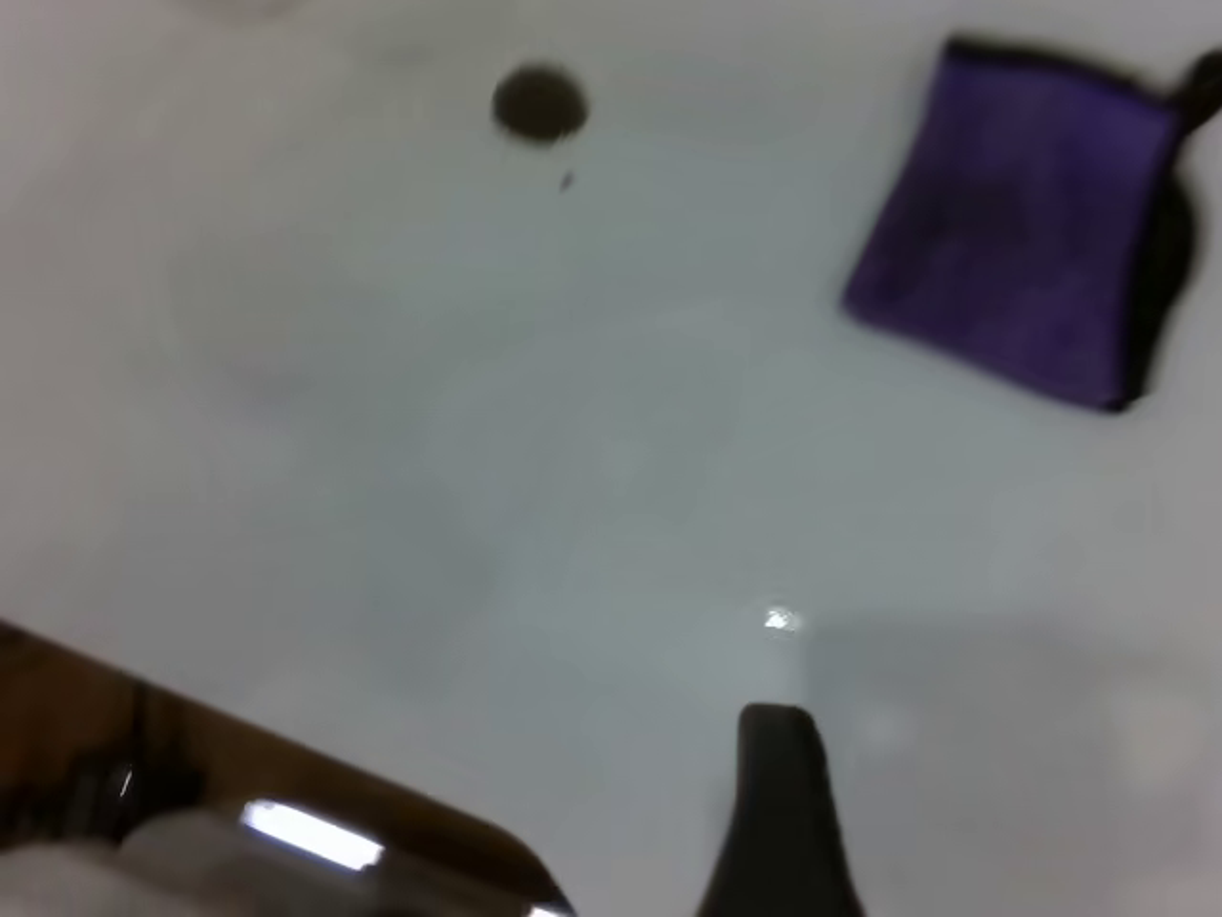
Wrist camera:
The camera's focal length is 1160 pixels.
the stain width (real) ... 0.038 metres.
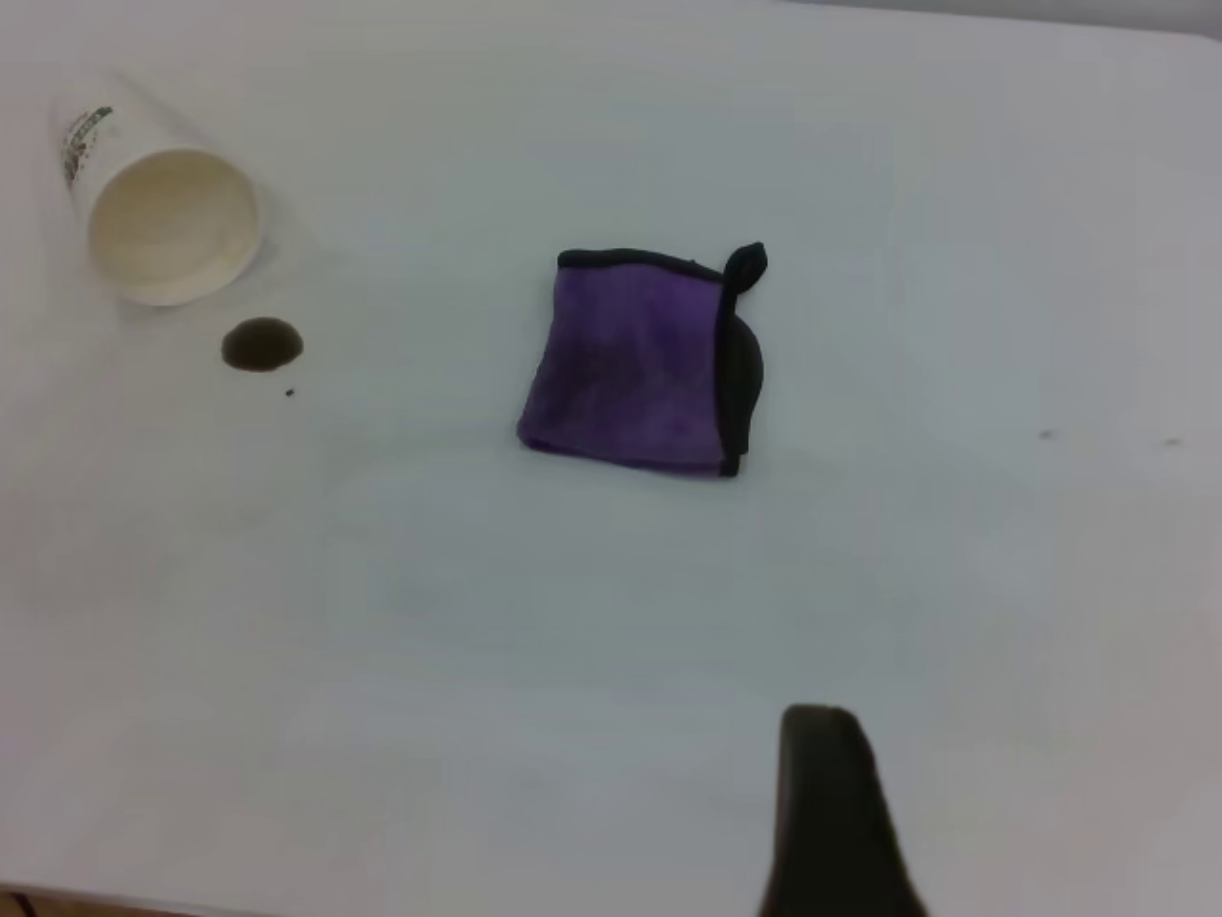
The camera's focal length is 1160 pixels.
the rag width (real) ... 0.109 metres.
